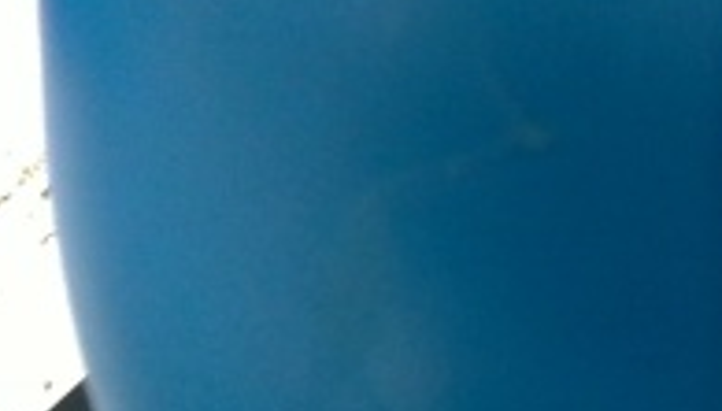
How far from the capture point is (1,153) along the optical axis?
0.849ft

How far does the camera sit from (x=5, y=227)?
0.241m

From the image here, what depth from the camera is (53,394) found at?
0.674 ft

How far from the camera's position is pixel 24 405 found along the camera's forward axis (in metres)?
0.204

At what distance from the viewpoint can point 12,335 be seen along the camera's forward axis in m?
0.218

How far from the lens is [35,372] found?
0.689 feet
